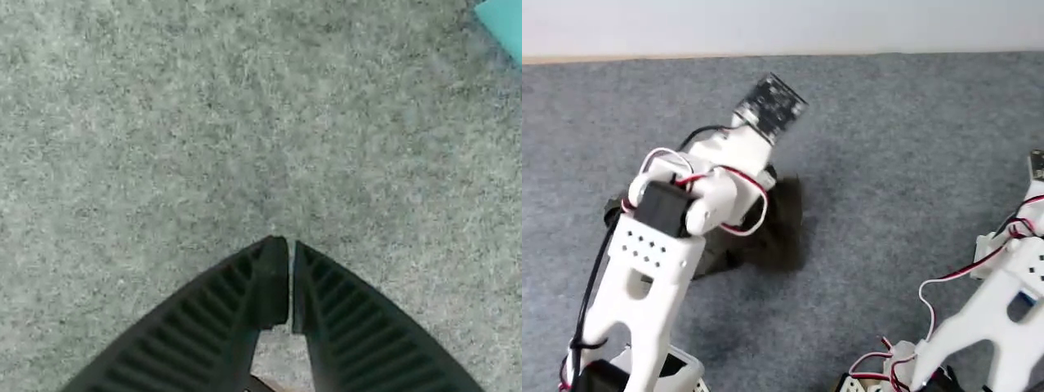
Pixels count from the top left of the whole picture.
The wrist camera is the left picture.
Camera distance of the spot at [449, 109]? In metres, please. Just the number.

0.228

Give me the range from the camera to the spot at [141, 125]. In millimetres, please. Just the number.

238

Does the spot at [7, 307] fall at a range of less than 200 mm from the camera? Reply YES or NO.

NO

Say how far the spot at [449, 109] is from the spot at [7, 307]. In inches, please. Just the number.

8.2

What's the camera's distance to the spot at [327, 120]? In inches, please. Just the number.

9.1

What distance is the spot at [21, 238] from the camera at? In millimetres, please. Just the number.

256

